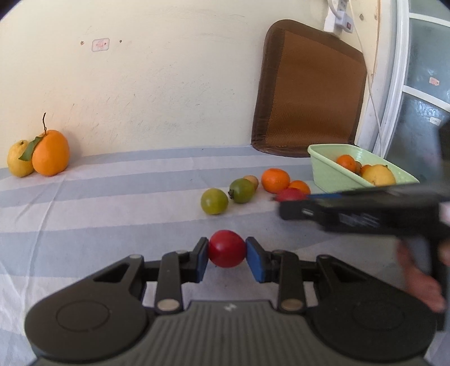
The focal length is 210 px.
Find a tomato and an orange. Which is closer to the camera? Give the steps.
Tomato: pixel (227, 249), depth ≈ 13.7 cm
Orange: pixel (275, 179), depth ≈ 26.4 cm
Depths: 13.7 < 26.4
Closer to the camera: tomato
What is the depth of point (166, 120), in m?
0.389
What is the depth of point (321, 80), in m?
0.429
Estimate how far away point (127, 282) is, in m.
0.070
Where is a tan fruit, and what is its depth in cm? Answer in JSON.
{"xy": [378, 174], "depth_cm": 25.1}
